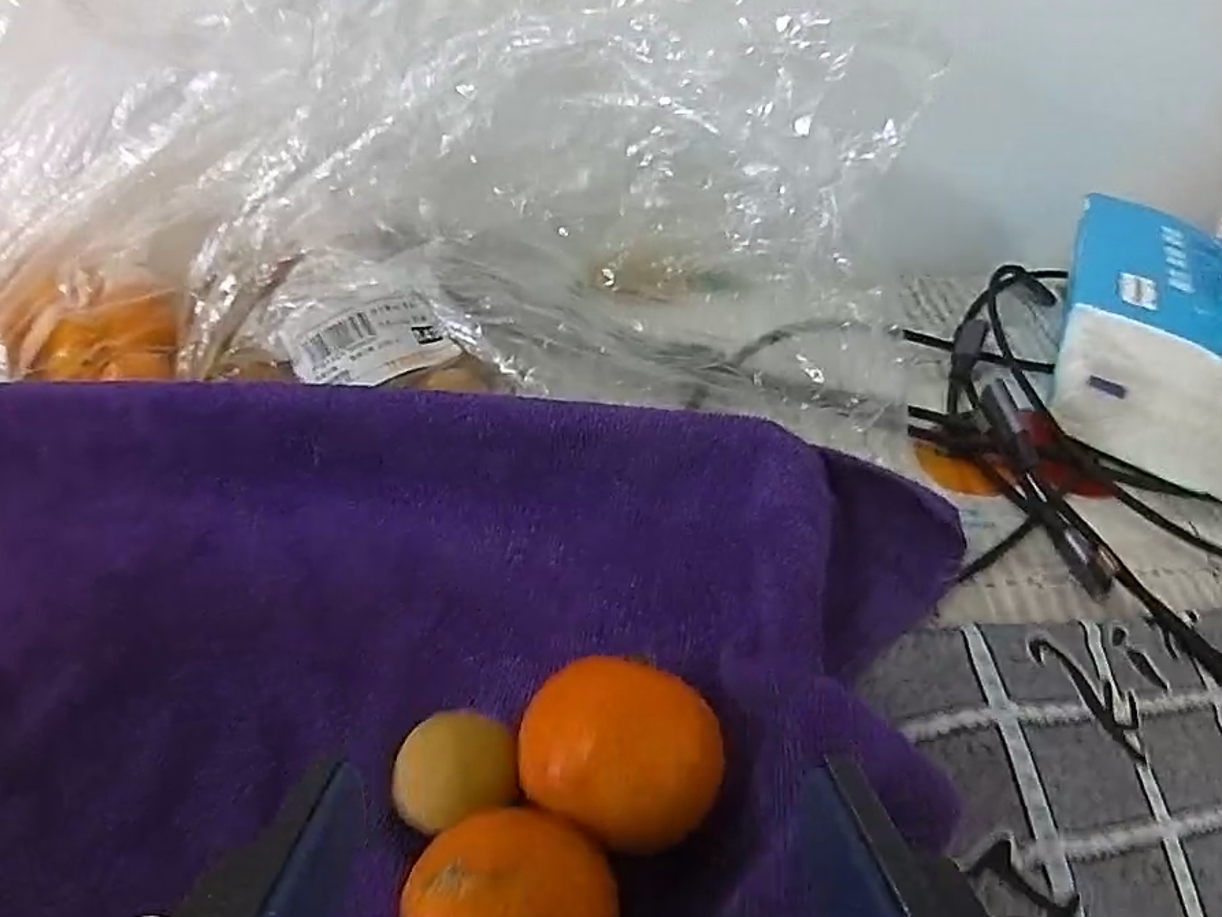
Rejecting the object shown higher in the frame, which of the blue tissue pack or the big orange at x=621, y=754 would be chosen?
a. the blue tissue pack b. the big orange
b

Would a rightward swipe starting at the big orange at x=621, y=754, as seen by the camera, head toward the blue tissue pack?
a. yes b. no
a

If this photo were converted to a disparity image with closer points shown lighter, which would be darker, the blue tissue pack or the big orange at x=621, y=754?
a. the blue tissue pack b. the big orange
a

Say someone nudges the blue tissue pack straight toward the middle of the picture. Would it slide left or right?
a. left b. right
a

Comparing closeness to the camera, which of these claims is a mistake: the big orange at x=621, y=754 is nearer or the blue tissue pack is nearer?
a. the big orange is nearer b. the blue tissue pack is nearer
b

